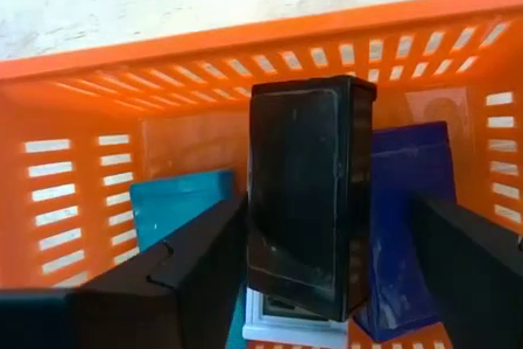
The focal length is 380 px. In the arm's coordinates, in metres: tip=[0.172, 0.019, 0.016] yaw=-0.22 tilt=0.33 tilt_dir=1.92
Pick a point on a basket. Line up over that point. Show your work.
Basket: pixel (509, 61)
Going straight down, the gripper lands at: (339, 212)
Gap right in the image ≈ 0.048 m
Gap up in the image ≈ 0.043 m
Image right, in the arm's axes = (cos(yaw), sin(yaw)) = (cos(-0.22), sin(-0.22)) = (0.976, -0.218)
Image up, in the arm's axes = (-sin(yaw), cos(yaw)) = (0.218, 0.976)
Move = gap right * image right + gap up * image up = 0.048 * (0.976, -0.218) + 0.043 * (0.218, 0.976) = (0.056, 0.032) m
Target = tip + move = (0.172, 0.019) + (0.056, 0.032) = (0.228, 0.051) m
Distance to move = sqrt(0.056^2 + 0.032^2) = 0.064 m
Lined up to begin with (within 0.02 m)? 0.064 >= 0.02, so no
